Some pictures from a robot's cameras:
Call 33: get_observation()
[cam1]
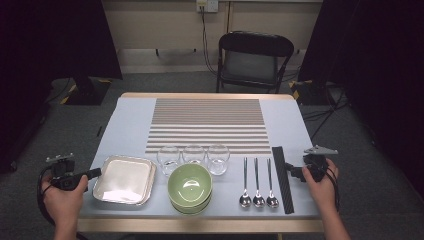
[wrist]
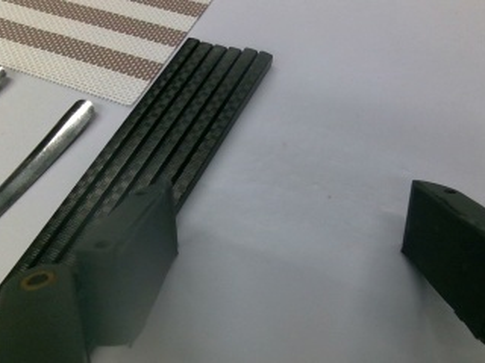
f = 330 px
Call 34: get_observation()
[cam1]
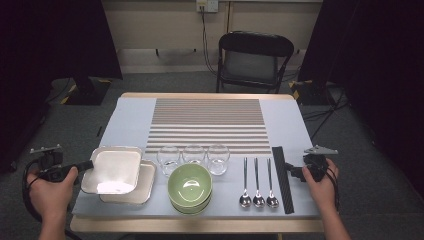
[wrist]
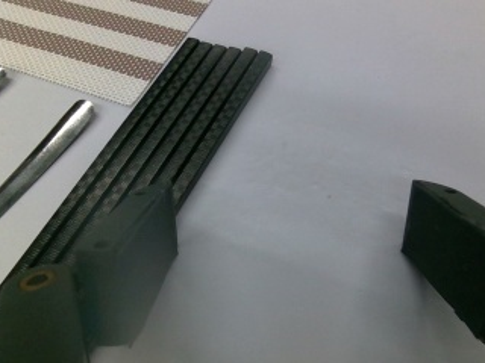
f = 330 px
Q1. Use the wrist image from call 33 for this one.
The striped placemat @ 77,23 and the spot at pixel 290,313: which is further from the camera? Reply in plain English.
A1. Ranking the striped placemat @ 77,23 and the spot at pixel 290,313 by depth, the farther comes out as the striped placemat @ 77,23.

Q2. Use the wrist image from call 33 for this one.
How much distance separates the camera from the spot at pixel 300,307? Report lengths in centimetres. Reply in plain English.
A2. From where the picture was taken, the spot at pixel 300,307 is about 9.6 centimetres away.

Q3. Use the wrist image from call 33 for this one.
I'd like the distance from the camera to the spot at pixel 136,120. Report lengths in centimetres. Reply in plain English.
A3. The photo places the spot at pixel 136,120 at a depth of 12.6 centimetres.

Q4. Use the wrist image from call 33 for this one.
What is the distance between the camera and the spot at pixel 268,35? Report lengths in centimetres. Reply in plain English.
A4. The camera is separated from the spot at pixel 268,35 by 15.4 centimetres.

